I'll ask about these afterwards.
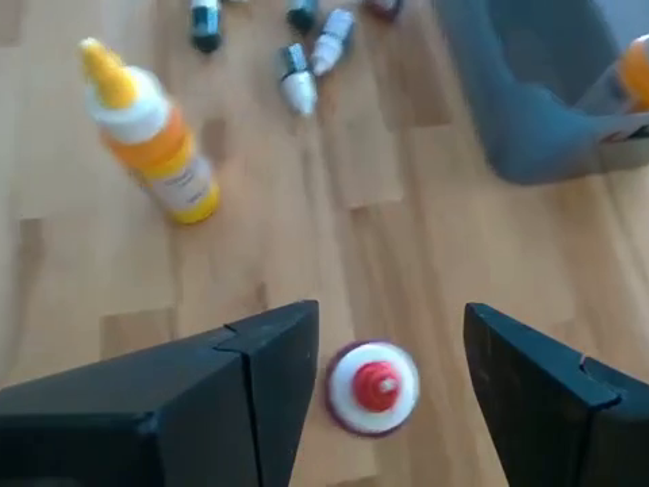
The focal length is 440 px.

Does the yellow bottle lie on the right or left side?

left

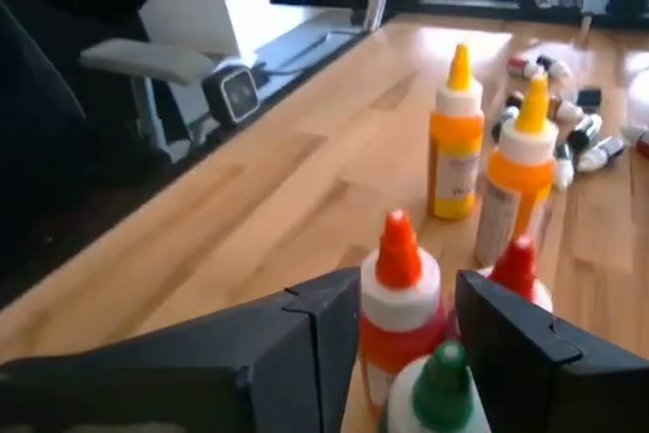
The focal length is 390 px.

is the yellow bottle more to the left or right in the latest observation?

right

